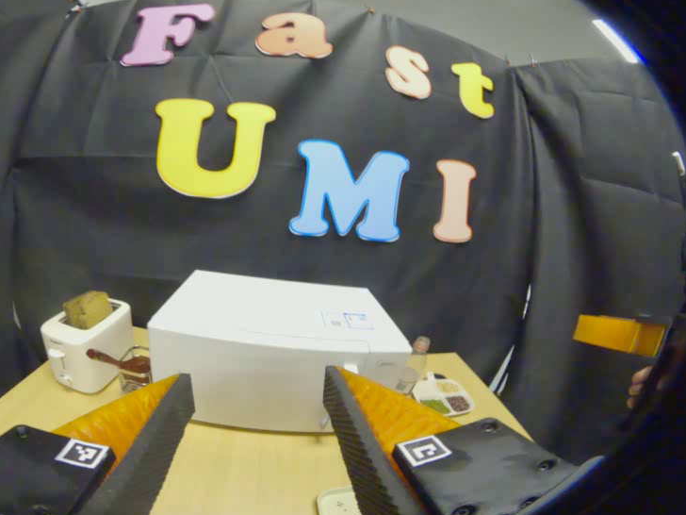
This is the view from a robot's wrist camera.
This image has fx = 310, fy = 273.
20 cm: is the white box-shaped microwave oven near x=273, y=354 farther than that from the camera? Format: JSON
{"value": true}
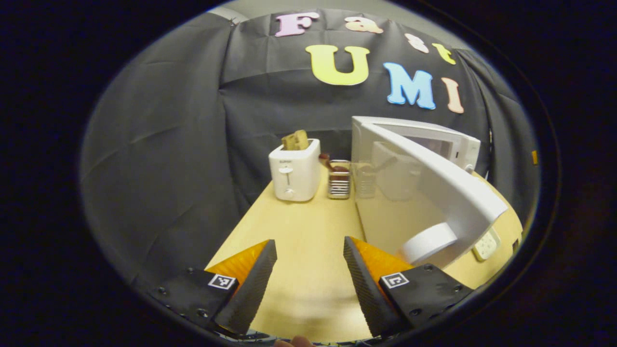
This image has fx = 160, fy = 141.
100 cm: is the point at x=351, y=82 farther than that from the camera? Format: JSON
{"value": false}
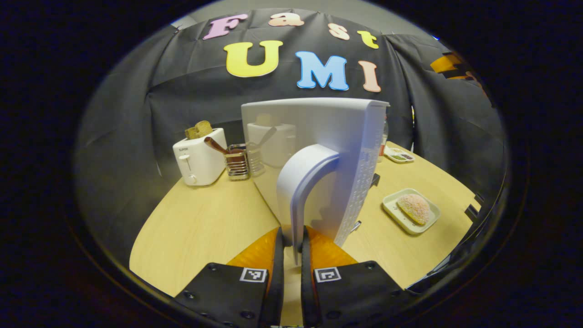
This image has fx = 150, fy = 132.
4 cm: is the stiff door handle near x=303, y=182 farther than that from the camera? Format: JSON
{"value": true}
